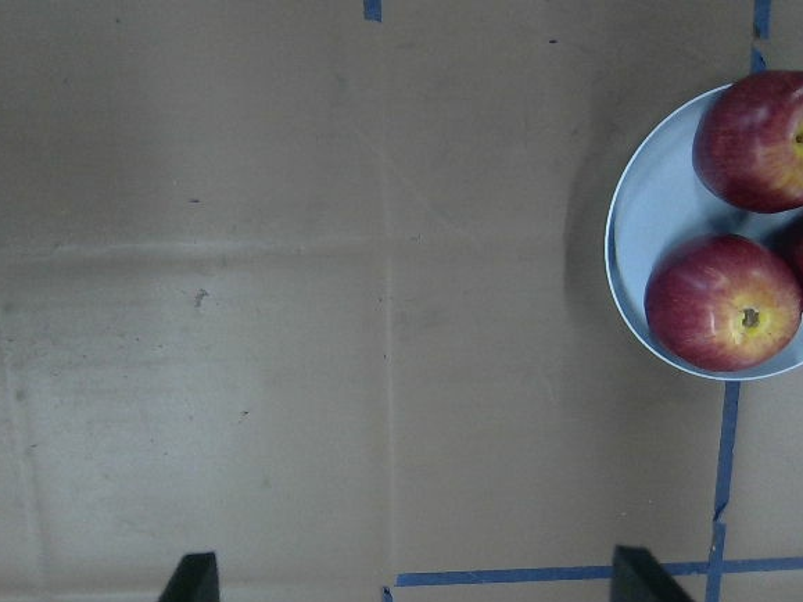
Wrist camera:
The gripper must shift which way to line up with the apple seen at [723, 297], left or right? right
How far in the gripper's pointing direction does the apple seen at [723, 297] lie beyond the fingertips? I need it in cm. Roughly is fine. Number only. 20
